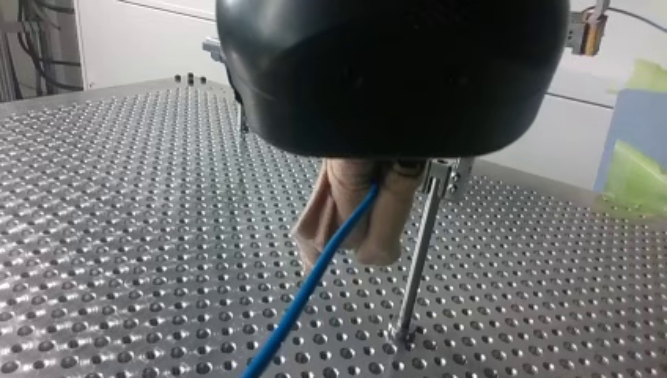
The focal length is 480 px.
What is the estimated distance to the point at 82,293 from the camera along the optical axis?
31.4 centimetres

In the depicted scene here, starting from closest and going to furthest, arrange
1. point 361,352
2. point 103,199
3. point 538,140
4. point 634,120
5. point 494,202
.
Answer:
point 361,352, point 103,199, point 494,202, point 634,120, point 538,140

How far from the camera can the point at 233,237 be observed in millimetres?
401

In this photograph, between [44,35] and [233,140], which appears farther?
[44,35]

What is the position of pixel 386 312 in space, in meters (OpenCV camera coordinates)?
(0.033, 0.076, 0.333)

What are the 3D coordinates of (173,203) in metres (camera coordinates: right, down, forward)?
(-0.150, 0.000, 0.435)

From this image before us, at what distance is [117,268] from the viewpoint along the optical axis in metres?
0.342

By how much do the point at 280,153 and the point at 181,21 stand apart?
3.362ft

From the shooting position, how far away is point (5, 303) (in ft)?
0.974

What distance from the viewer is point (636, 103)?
875 millimetres

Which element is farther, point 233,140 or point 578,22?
point 233,140

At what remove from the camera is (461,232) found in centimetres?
45.9

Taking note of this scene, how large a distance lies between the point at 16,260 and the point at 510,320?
1.155 feet

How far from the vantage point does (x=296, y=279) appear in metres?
0.356

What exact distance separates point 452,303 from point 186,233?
0.218 meters

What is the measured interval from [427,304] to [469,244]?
106 millimetres

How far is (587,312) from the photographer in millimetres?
364
